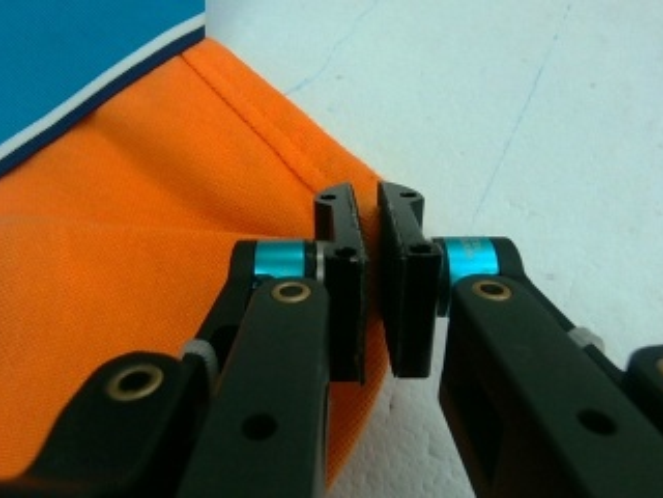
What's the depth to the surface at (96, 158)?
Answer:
The scene depth at the surface at (96, 158) is 13.8 cm.
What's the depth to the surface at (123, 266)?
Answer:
The scene depth at the surface at (123, 266) is 11.0 cm.
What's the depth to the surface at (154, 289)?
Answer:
The scene depth at the surface at (154, 289) is 10.8 cm.
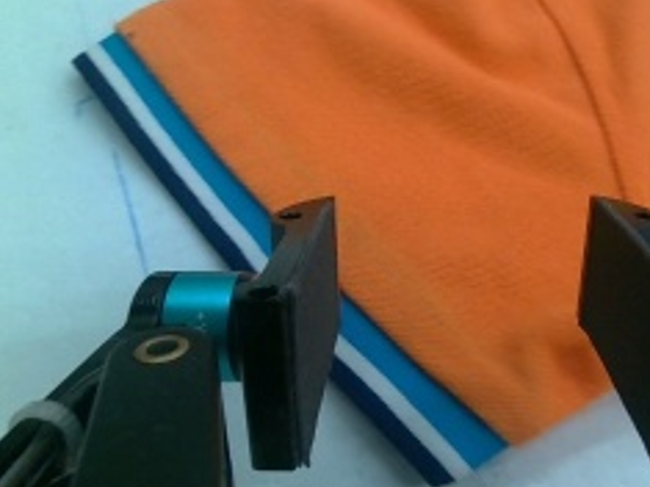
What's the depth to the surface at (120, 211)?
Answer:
The scene depth at the surface at (120, 211) is 15.5 cm.
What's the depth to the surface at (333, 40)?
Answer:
The scene depth at the surface at (333, 40) is 17.6 cm.
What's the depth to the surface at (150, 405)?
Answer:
The scene depth at the surface at (150, 405) is 6.5 cm.
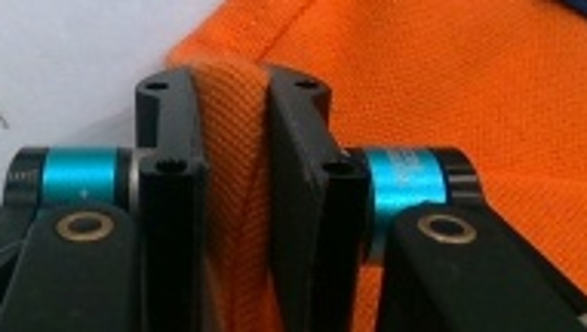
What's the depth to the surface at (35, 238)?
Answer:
The scene depth at the surface at (35, 238) is 6.6 cm.
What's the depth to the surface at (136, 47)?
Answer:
The scene depth at the surface at (136, 47) is 12.1 cm.
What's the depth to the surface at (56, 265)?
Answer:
The scene depth at the surface at (56, 265) is 6.3 cm.
